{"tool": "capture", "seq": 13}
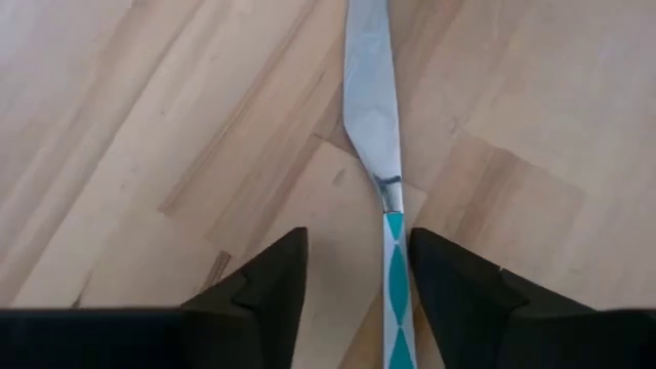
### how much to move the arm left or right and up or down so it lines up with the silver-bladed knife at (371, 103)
Right 0.2 in, up 1.7 in

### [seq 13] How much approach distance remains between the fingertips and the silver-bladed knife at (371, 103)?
0.8 in

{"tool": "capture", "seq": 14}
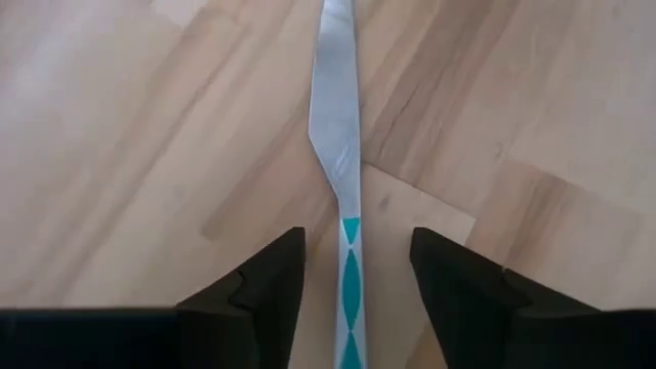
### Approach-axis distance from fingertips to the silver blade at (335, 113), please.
0.6 in

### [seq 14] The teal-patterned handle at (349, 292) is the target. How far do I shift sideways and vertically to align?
Left 0.2 in, down 0.3 in

